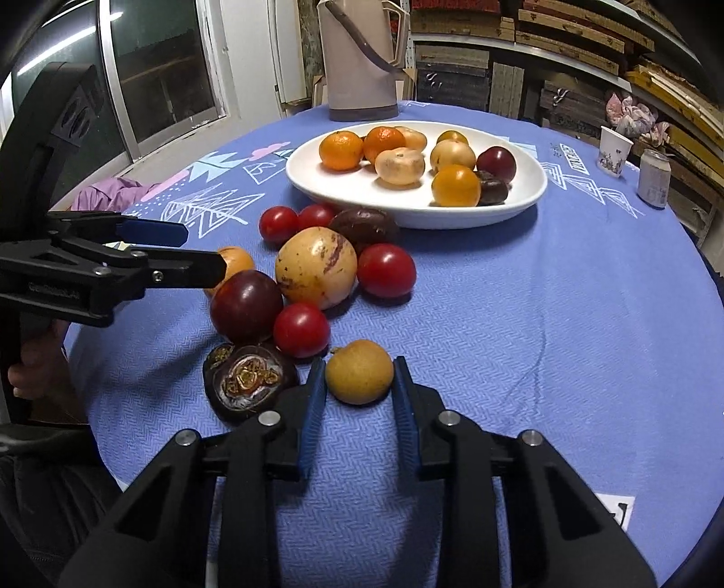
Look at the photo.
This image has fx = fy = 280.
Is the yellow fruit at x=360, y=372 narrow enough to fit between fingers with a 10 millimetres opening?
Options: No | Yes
No
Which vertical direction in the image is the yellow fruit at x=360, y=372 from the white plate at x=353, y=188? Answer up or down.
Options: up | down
down
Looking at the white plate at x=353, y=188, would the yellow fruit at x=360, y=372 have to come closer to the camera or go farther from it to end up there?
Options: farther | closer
farther
